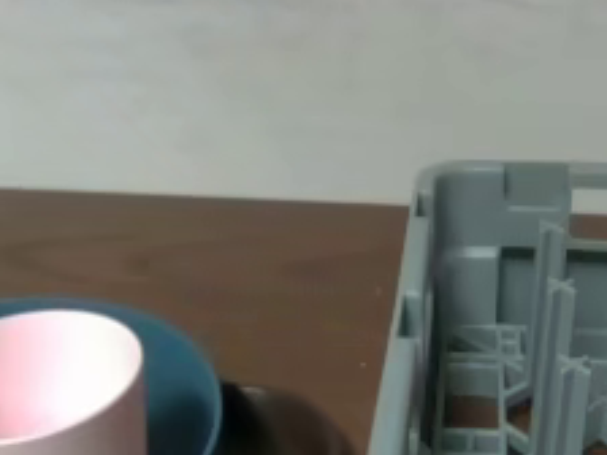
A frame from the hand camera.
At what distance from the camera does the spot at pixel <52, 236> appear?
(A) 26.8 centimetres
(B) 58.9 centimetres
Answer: (B) 58.9 centimetres
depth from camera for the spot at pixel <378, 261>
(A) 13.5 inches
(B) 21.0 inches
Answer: (B) 21.0 inches
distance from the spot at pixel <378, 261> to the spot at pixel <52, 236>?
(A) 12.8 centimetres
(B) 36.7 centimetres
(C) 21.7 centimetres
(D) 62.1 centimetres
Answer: (C) 21.7 centimetres
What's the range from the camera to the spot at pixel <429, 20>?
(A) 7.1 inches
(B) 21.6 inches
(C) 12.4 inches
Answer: (B) 21.6 inches
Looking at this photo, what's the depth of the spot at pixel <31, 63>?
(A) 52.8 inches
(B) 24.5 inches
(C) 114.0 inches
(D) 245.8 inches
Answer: (B) 24.5 inches
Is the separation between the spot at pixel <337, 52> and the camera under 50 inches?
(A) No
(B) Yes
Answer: (B) Yes
